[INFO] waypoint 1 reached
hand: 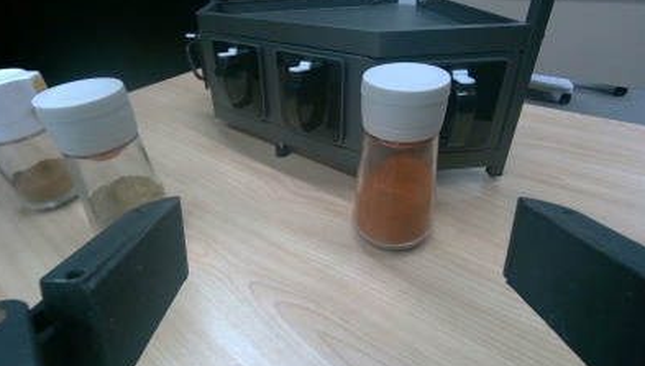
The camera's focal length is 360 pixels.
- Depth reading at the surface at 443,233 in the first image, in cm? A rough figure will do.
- Depth: 31 cm.
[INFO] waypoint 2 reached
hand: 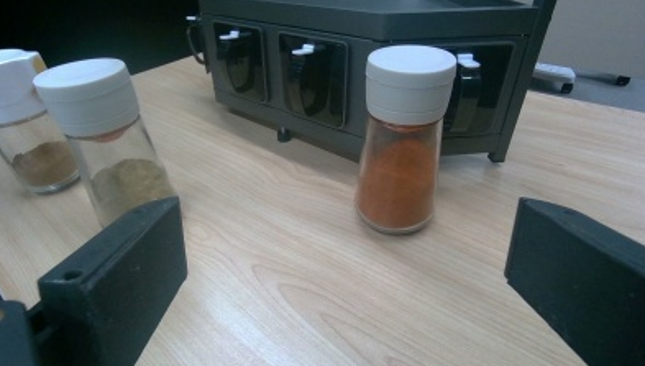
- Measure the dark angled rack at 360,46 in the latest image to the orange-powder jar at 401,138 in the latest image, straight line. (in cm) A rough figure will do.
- Best guess: 11 cm.
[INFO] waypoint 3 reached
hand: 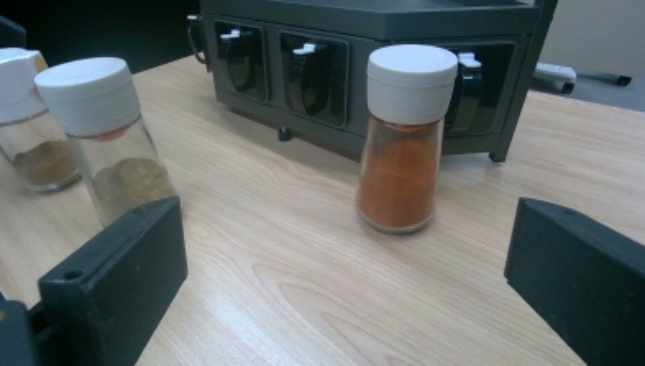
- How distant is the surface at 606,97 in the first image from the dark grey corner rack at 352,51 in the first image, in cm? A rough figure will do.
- approx 223 cm
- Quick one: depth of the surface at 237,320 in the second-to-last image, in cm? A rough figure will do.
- Approximately 24 cm.
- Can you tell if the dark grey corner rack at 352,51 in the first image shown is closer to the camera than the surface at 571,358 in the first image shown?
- No
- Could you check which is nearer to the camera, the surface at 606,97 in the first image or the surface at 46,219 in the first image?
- The nearer one is the surface at 46,219 in the first image.
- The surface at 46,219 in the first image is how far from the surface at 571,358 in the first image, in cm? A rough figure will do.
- I'd say 46 cm.
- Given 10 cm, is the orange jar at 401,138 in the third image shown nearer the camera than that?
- No
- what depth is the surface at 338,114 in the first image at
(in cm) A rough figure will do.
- It's roughly 35 cm from the lens.
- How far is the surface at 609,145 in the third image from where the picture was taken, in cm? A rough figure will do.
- Estimated at 41 cm.
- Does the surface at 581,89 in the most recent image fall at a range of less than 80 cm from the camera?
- No
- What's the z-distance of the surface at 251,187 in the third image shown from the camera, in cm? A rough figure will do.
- The camera is 36 cm from the surface at 251,187 in the third image shown.
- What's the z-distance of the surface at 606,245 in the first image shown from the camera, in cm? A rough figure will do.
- I'd say 7 cm.
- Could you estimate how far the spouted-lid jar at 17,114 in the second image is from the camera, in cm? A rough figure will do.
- 31 cm.
